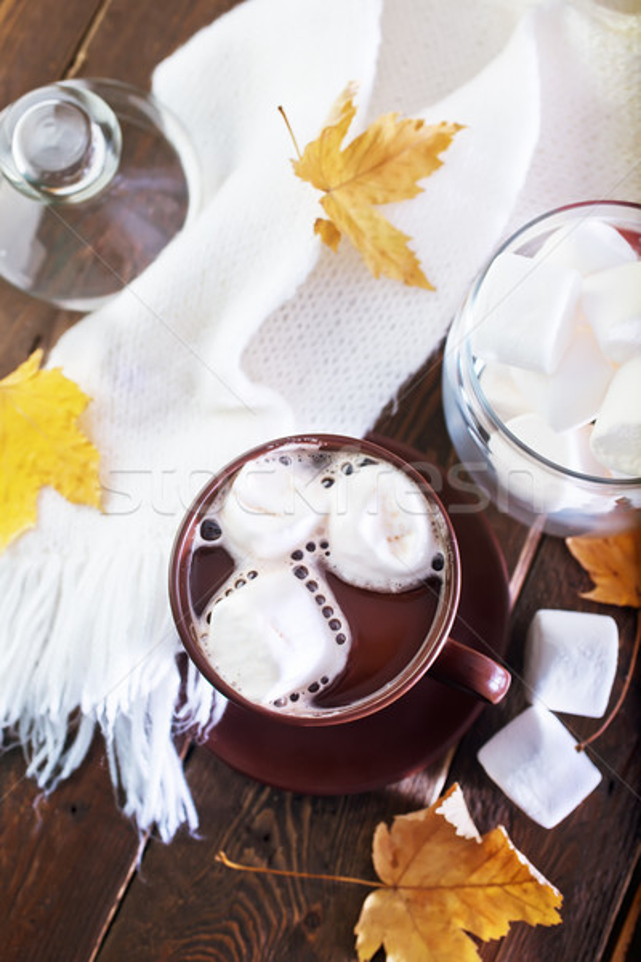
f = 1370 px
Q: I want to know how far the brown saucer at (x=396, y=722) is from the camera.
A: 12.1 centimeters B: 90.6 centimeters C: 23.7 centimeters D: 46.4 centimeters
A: D
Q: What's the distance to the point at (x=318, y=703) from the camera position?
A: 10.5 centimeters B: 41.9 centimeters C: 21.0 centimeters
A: B
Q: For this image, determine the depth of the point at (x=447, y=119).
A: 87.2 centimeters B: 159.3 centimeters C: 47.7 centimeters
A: C
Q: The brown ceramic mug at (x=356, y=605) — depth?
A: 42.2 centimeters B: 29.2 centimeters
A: A
